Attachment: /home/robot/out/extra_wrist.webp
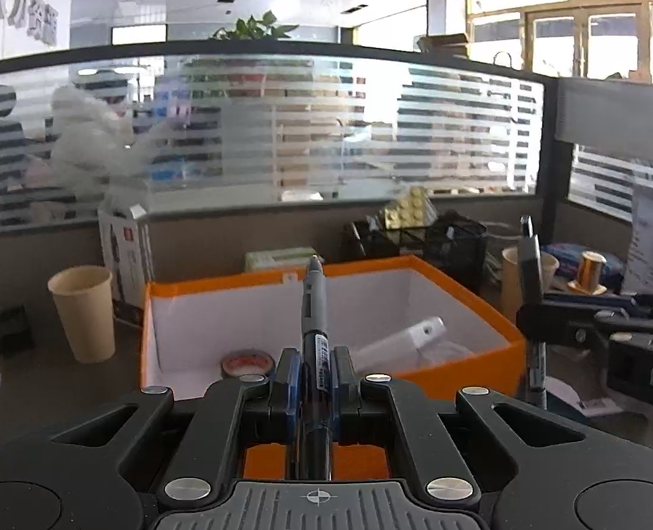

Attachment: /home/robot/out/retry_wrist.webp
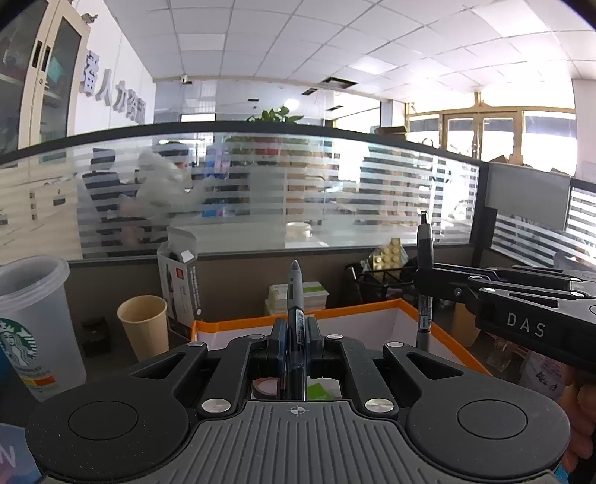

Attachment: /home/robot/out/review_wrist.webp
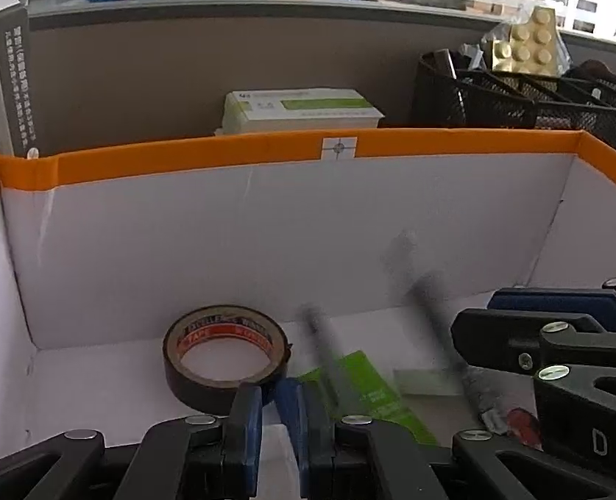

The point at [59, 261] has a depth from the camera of 21.4 centimetres.
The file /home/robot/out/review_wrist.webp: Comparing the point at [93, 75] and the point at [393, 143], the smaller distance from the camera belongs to the point at [393, 143].
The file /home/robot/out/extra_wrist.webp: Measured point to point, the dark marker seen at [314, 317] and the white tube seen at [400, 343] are 22.3 centimetres apart.
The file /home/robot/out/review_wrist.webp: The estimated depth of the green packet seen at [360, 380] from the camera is 23.4 centimetres.
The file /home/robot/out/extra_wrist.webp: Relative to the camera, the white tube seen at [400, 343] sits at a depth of 35.4 centimetres.
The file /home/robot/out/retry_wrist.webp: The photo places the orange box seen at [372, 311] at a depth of 37.3 centimetres.
